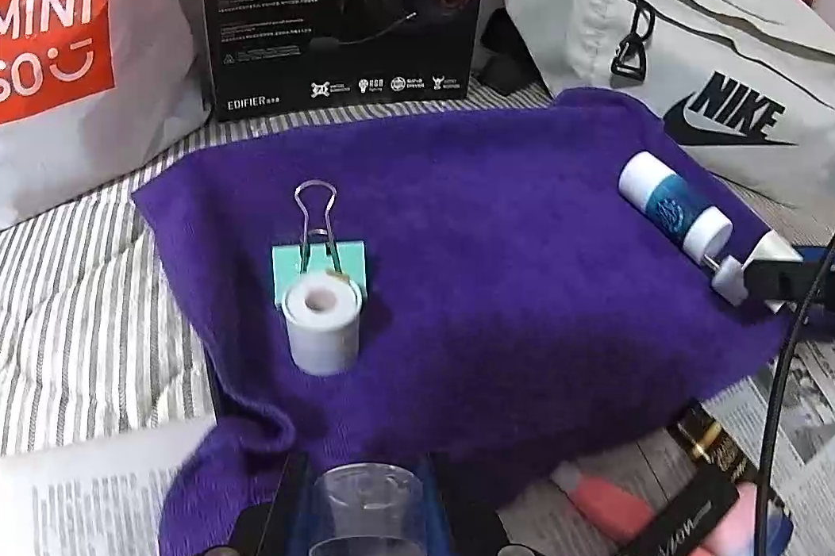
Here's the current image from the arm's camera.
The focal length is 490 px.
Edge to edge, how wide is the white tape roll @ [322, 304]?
That'd be about 26mm.
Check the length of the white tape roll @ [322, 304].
close to 40mm
